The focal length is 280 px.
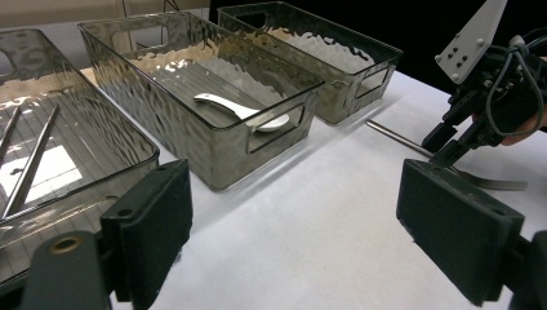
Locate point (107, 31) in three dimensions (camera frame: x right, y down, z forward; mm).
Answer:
(-212, -158, 354)

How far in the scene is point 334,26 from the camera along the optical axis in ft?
1.55

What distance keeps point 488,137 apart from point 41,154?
0.45 metres

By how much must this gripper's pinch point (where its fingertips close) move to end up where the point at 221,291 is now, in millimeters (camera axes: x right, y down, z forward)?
(-47, 90, 87)

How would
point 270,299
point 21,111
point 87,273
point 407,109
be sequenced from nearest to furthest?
point 87,273 → point 270,299 → point 21,111 → point 407,109

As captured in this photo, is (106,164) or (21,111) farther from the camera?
(21,111)

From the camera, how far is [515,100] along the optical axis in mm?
262

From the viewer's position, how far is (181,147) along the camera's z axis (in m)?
0.27

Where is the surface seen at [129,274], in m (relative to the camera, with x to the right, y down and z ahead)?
(-0.034, 0.028, 0.066)

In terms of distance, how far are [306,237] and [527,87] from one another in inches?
9.67

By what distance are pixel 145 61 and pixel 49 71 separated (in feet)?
0.39

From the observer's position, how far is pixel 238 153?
0.25m

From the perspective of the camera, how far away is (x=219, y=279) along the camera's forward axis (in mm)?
207

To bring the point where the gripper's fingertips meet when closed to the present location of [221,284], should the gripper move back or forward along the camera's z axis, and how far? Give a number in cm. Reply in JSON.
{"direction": "forward", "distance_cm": 9.0}

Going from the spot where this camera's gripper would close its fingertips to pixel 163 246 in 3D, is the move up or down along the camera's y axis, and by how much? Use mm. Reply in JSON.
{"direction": "down", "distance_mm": 17}

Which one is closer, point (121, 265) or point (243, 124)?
point (121, 265)

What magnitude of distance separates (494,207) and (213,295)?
0.19 m

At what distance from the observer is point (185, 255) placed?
0.711ft

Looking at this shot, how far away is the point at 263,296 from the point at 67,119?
0.28 metres

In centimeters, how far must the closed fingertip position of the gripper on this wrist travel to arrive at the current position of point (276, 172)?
18.6

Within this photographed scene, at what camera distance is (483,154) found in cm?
38.4

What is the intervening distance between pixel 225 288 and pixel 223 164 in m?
0.10

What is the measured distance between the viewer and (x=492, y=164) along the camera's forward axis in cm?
36.8

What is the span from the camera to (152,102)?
0.895 feet

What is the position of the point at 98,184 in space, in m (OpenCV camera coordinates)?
(-0.103, 0.017, 0.163)

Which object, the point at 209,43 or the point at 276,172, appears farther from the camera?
the point at 209,43

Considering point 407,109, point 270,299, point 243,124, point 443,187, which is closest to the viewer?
point 443,187
